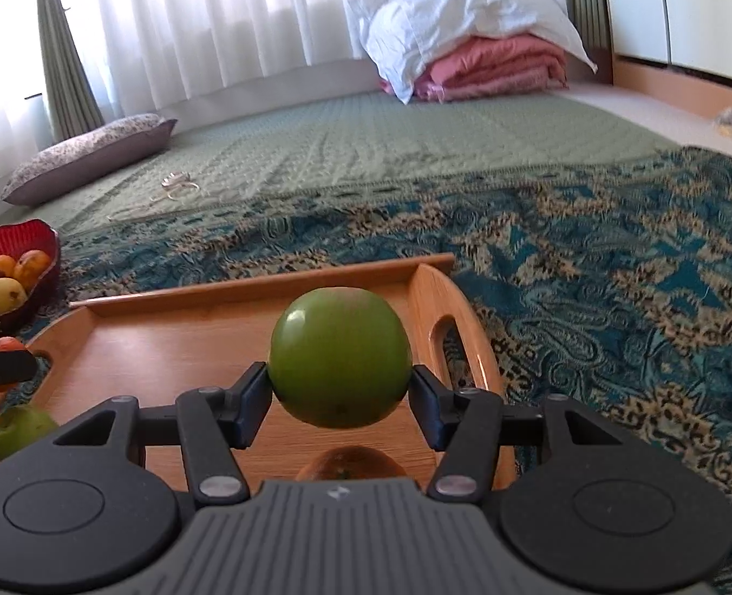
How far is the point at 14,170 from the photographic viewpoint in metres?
1.027

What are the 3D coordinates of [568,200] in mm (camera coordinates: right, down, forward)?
(248, -115, 439)

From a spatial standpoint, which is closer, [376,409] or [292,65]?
[376,409]

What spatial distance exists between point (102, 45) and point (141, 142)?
2.228 feet

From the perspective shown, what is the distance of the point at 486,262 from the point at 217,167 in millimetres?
685

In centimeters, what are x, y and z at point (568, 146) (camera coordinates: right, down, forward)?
(36.1, -25.9, 61.3)

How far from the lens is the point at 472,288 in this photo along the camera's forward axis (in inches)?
12.58

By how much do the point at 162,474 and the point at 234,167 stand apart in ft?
2.375

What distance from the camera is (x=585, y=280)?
1.001 feet

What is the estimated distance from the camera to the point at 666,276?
0.282 metres

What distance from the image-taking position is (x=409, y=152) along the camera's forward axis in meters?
0.663

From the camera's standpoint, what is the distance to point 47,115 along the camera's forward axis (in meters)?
1.167

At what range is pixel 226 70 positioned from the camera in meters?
1.356

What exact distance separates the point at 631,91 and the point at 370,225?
135.5cm

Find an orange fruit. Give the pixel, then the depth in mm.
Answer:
[351, 464], 153 mm

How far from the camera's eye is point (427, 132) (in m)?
0.803

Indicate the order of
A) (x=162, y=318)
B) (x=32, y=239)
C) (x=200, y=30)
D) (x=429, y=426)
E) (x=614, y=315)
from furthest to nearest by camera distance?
(x=200, y=30), (x=32, y=239), (x=162, y=318), (x=614, y=315), (x=429, y=426)

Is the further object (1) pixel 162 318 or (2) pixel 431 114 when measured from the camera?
(2) pixel 431 114
